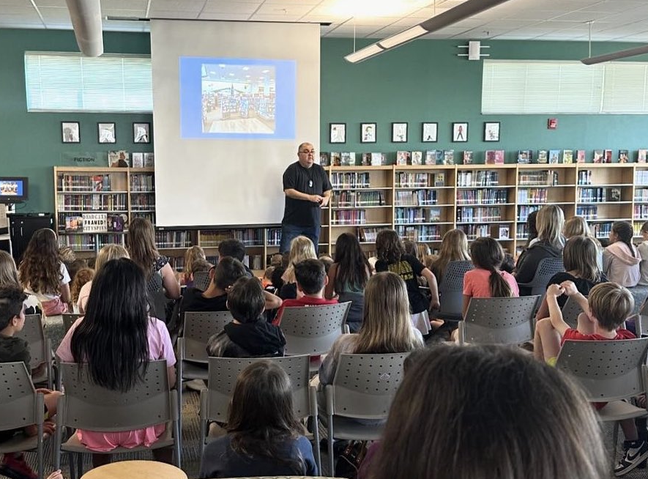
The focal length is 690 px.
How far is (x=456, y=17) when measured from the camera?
244 inches

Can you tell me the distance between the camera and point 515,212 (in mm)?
11119

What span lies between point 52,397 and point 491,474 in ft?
10.6

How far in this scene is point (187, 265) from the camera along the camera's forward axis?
6.80m

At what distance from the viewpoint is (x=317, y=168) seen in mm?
9389

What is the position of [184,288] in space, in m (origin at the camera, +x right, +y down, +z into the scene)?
(-1.17, 0.41, 5.84)

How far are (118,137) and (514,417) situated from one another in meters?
9.96

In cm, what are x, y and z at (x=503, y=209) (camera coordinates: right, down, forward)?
(294, -50, 1134)

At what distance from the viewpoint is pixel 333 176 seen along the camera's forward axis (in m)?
10.6

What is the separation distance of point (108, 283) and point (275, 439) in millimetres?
1348

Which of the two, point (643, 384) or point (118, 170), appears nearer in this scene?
point (643, 384)

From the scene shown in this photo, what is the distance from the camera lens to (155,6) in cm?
836

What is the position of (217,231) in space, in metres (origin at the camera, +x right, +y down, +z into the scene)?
(-1.52, -0.12, 9.98)

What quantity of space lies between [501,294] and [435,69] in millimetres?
6663

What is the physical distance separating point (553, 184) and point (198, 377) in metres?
8.58

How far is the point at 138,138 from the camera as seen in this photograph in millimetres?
10119

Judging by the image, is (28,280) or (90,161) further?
(90,161)

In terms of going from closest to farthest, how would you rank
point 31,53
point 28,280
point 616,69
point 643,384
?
point 643,384, point 28,280, point 31,53, point 616,69

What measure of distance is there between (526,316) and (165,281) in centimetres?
277

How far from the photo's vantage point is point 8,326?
11.6 ft

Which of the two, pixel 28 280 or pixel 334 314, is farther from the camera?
pixel 28 280

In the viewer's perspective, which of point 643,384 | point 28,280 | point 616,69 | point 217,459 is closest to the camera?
point 217,459

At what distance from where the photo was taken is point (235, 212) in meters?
9.77
